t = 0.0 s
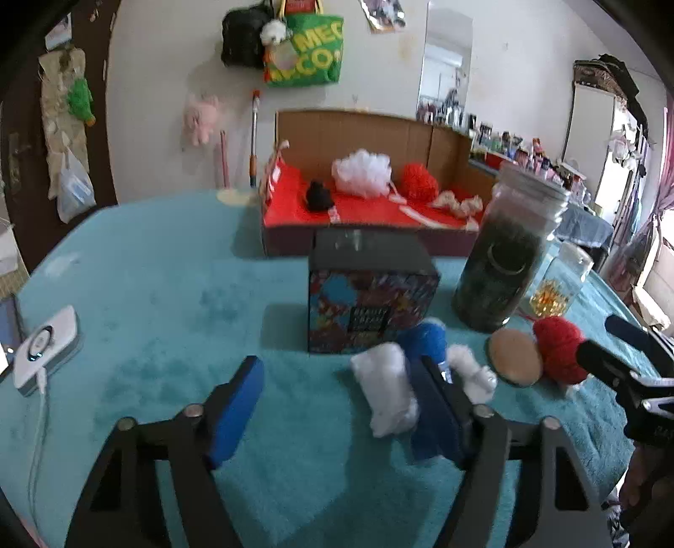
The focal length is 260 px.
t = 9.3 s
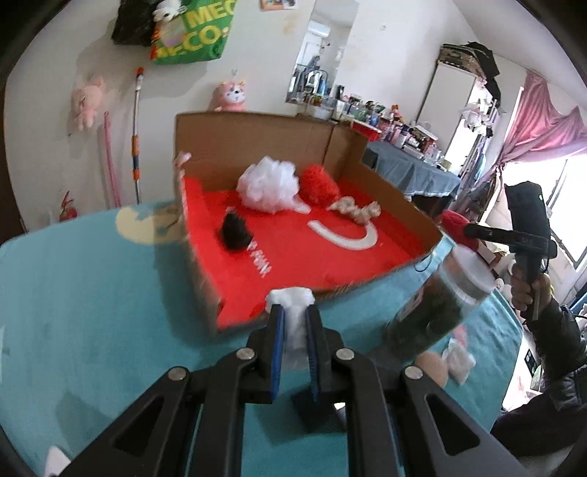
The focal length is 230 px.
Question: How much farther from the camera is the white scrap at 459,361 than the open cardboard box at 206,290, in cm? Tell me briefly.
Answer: 5.8 centimeters.

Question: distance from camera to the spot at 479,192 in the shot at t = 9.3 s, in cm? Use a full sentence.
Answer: The spot at 479,192 in the shot at t = 9.3 s sits about 161.0 centimeters away.

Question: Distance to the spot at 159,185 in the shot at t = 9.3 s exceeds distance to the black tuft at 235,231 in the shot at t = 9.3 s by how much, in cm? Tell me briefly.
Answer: by 81.3 centimeters

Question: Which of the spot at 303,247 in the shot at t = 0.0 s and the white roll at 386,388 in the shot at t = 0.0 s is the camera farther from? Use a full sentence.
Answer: The spot at 303,247 in the shot at t = 0.0 s is farther.

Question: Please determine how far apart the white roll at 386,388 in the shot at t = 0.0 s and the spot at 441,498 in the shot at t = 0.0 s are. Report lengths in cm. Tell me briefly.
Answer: They're about 6.8 centimeters apart.

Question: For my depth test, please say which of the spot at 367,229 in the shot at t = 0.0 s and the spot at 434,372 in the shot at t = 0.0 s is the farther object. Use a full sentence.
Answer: The farther one is the spot at 367,229 in the shot at t = 0.0 s.

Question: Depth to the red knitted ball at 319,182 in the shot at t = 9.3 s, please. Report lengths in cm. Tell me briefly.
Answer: Roughly 37.8 centimeters from the viewpoint.

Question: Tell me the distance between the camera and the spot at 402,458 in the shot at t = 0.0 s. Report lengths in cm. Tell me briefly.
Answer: Somewhere near 10.9 centimeters.

